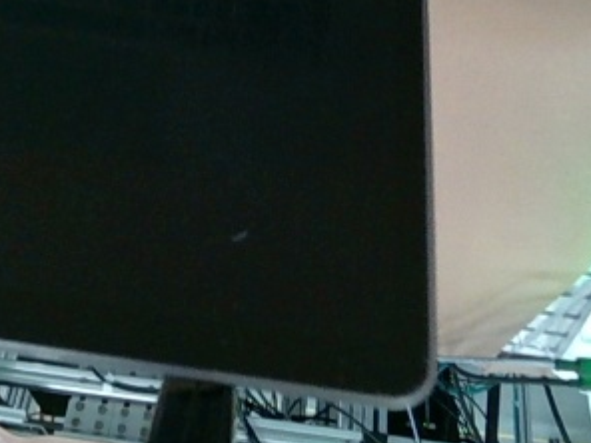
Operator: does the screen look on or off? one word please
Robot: off
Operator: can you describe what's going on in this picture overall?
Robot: a big flat screen with a thin grey edge fills most of the view, with a dark stand-like piece below it. behind and under it there's a clutter of cables and metal framing. a plain beige surface takes up the right side, with a bit of something green near the edge.
Operator: Work out how far the point at <8, 60> is from the camera's viewpoint.
Robot: 189 mm
Operator: Let me check the distance from the point at <332, 396> to the point at <8, 60>.
Robot: 114 mm
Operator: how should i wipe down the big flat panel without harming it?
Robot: use a soft, dry cloth and press only lightly so you don't scratch the surface.
Operator: Using depth, how far is the point at <184, 10> from the point at <590, 12>?
Robot: 213 mm
Operator: distance the point at <52, 338> and the point at <360, 368>
Robot: 61 mm
